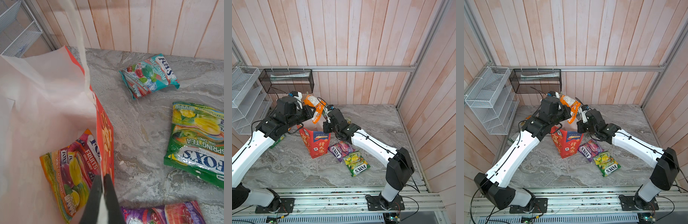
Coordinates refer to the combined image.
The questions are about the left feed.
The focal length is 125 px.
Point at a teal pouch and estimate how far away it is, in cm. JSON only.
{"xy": [148, 75], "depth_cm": 37.0}
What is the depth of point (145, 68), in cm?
39.1
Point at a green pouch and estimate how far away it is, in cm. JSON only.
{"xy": [203, 148], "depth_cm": 25.5}
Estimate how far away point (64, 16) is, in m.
0.507
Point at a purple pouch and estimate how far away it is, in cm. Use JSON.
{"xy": [162, 213], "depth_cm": 23.7}
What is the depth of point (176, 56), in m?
0.419
